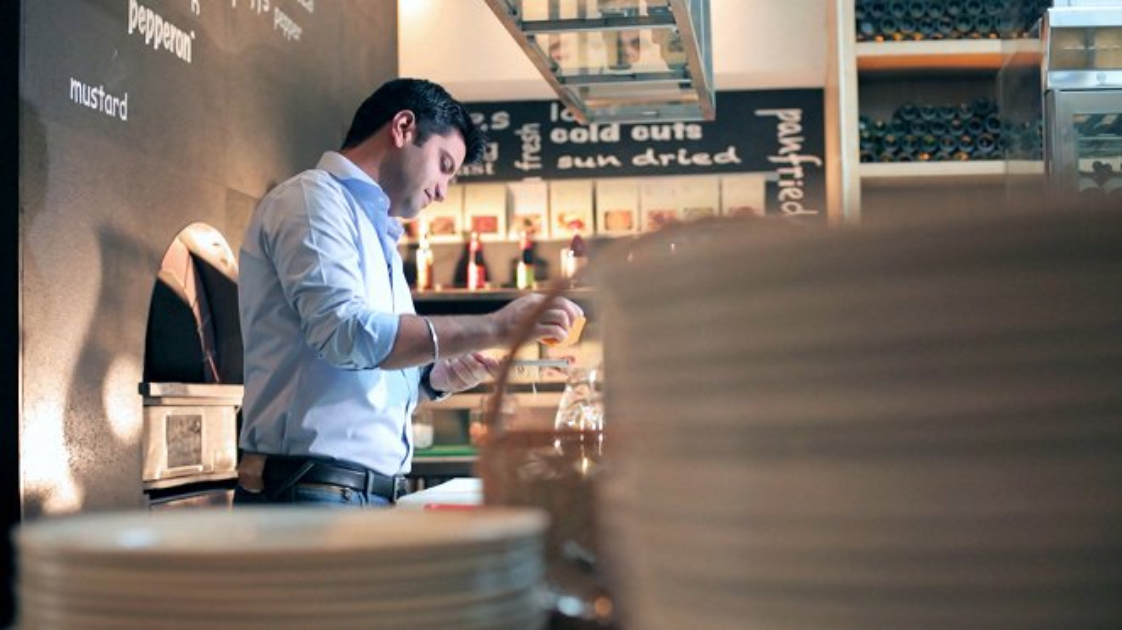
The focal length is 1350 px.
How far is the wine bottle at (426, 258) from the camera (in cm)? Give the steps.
Edges: (424, 233), (424, 291)
Actual size ≈ 30.5 cm
Size in the image = 291 - 233 = 58 px
Depth = focal length × actual size / size in the image = 1350 × 30.5 / 58 = 709.9 cm
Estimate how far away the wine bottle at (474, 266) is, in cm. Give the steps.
Edges: (477, 232), (476, 290)
Actual size ≈ 30.2 cm
Size in the image = √((477 - 476)² + (290 - 232)²) = 58 px
Depth = focal length × actual size / size in the image = 1350 × 30.2 / 58 = 702.9 cm
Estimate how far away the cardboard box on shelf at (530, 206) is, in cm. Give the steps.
Edges: (535, 180), (535, 237)
Actual size ≈ 30.7 cm
Size in the image = 237 - 180 = 57 px
Depth = focal length × actual size / size in the image = 1350 × 30.7 / 57 = 727.1 cm
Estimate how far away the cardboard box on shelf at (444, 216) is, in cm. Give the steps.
Edges: (453, 185), (453, 240)
Actual size ≈ 28.8 cm
Size in the image = 240 - 185 = 55 px
Depth = focal length × actual size / size in the image = 1350 × 28.8 / 55 = 706.9 cm
